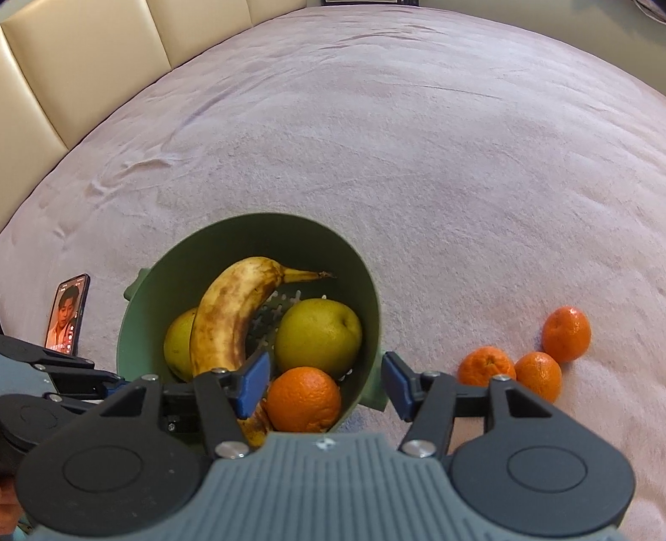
> Tell me how far it is between the orange at (304,400) and point (587,298).
11.3 inches
> Point (385,259) closer than the orange at (304,400)?
nope
> What's nearer the camera in this picture, point (343,111) or point (587,298)?
point (587,298)
> How much more distant than point (373,285) is point (325,207)?
5.9 inches
> What's the range from the camera to point (374,215)?
13.3 inches
